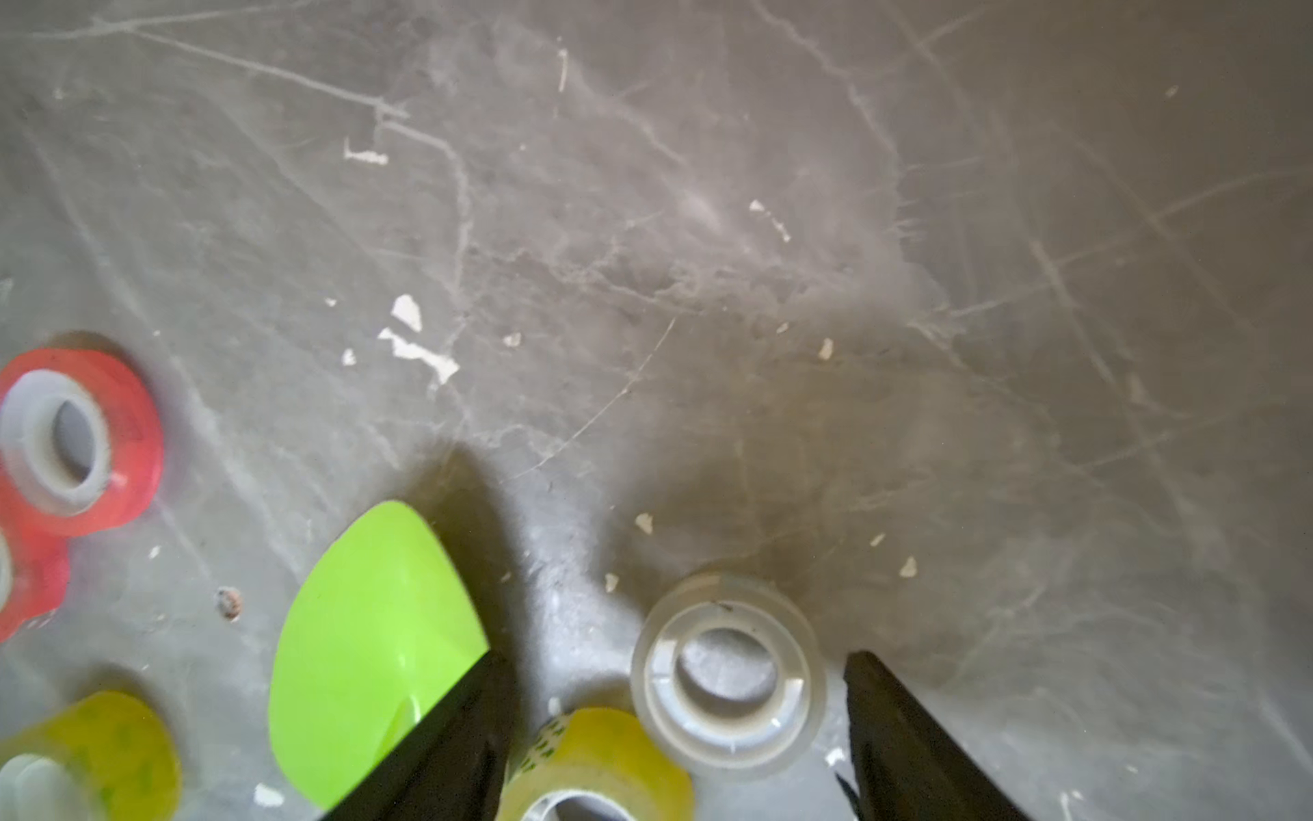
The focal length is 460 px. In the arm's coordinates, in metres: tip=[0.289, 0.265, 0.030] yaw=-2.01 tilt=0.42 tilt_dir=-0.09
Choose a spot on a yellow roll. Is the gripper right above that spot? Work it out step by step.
Yellow roll: pixel (595, 759)
Where the gripper would land: (687, 614)
Offset right in the picture ≈ -0.020 m
Offset up in the picture ≈ -0.029 m
Picture right, in the arm's axes = (cos(yaw), sin(yaw)) = (cos(-2.01), sin(-2.01)) = (-0.425, -0.905)
Picture up, in the arm's axes = (-sin(yaw), cos(yaw)) = (0.905, -0.425)
Move = offset right · picture right + offset up · picture up = -0.020 · (-0.425, -0.905) + (-0.029) · (0.905, -0.425) = (-0.018, 0.030) m
New position = tip + move = (0.289, 0.265) + (-0.018, 0.030) = (0.271, 0.295) m
Length of the move = √((-0.018)² + 0.030²) = 0.035 m
Lined up (within 0.02 m)? 0.035 ≥ 0.02, so no
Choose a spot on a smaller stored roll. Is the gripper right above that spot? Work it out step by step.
Smaller stored roll: pixel (727, 745)
Where the gripper would land: (687, 614)
Offset right in the picture ≈ 0.011 m
Offset up in the picture ≈ -0.032 m
Picture right, in the arm's axes = (cos(yaw), sin(yaw)) = (cos(-2.01), sin(-2.01)) = (-0.425, -0.905)
Picture up, in the arm's axes = (-sin(yaw), cos(yaw)) = (0.905, -0.425)
Move = offset right · picture right + offset up · picture up = 0.011 · (-0.425, -0.905) + (-0.032) · (0.905, -0.425) = (-0.034, 0.004) m
New position = tip + move = (0.289, 0.265) + (-0.034, 0.004) = (0.255, 0.269) m
Length of the move = √((-0.034)² + 0.004²) = 0.034 m
Lined up (within 0.02 m)? 0.034 ≥ 0.02, so no
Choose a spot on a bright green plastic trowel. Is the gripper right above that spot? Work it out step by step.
Bright green plastic trowel: pixel (385, 640)
Where the gripper would land: (687, 614)
Offset right in the picture ≈ -0.080 m
Offset up in the picture ≈ -0.009 m
Picture right, in the arm's axes = (cos(yaw), sin(yaw)) = (cos(-2.01), sin(-2.01)) = (-0.425, -0.905)
Picture up, in the arm's axes = (-sin(yaw), cos(yaw)) = (0.905, -0.425)
Move = offset right · picture right + offset up · picture up = -0.080 · (-0.425, -0.905) + (-0.009) · (0.905, -0.425) = (0.026, 0.076) m
New position = tip + move = (0.289, 0.265) + (0.026, 0.076) = (0.315, 0.341) m
Length of the move = √(0.026² + 0.076²) = 0.080 m
Lined up (within 0.02 m)? 0.080 ≥ 0.02, so no
